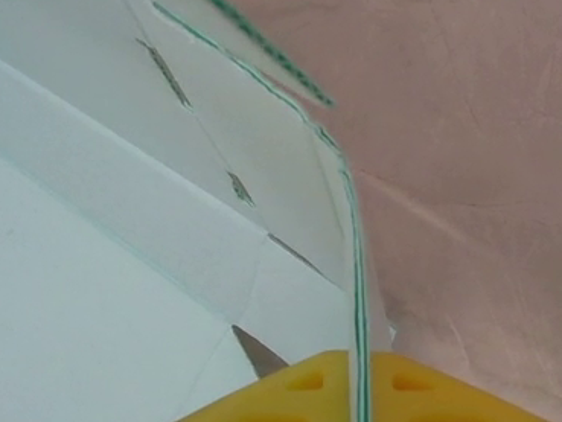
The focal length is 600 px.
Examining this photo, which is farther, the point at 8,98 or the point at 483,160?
the point at 8,98

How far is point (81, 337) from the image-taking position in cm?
22.1

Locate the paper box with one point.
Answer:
[23,252]

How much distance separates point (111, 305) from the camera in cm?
22.2

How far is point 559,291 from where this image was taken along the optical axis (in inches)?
7.63

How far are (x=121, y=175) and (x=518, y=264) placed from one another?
0.14 metres

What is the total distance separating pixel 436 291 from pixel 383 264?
0.02 meters

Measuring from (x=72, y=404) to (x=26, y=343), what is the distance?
29mm

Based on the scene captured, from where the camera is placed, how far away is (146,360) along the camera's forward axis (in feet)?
0.70

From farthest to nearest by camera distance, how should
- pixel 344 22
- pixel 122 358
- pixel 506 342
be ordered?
pixel 344 22 → pixel 122 358 → pixel 506 342

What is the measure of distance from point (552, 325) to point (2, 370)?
19.0 centimetres

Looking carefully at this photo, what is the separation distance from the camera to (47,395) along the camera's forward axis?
0.22m

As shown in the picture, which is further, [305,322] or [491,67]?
[491,67]

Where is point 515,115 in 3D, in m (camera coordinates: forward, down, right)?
(0.213, -0.036, 0.087)

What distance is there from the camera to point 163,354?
213mm

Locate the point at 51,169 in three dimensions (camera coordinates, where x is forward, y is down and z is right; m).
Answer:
(0.237, -0.016, -0.086)

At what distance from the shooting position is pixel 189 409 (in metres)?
0.20

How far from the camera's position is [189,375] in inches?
8.20
